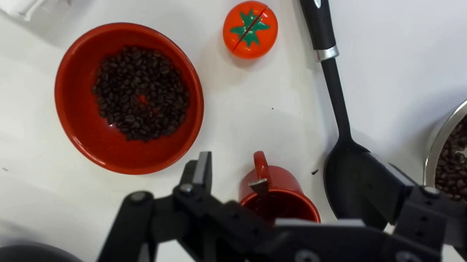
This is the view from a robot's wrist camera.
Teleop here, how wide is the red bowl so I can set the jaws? 6.5 inches
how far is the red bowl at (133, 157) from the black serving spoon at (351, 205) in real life 10.3 inches
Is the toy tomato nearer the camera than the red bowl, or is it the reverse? the toy tomato
